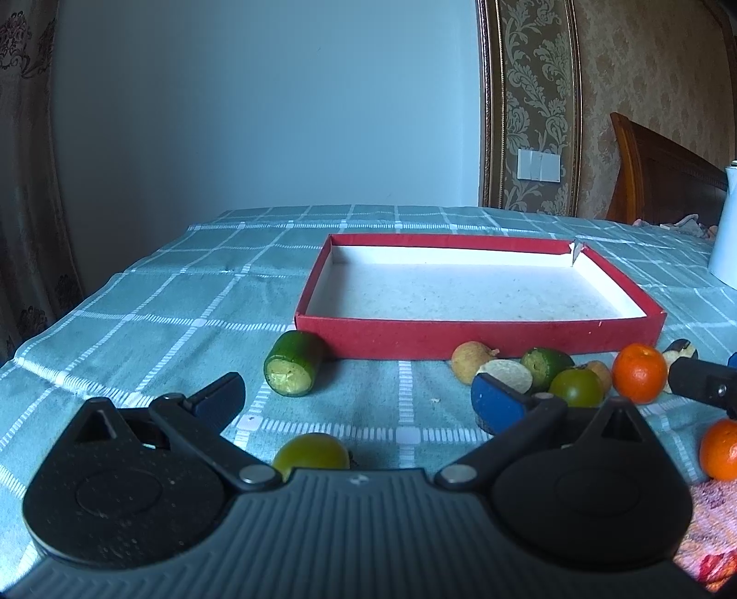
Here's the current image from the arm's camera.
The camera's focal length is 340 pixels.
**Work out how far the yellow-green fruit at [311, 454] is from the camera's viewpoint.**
125 mm

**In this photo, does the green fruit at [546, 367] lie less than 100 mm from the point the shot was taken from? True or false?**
false

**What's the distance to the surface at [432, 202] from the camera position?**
930 mm

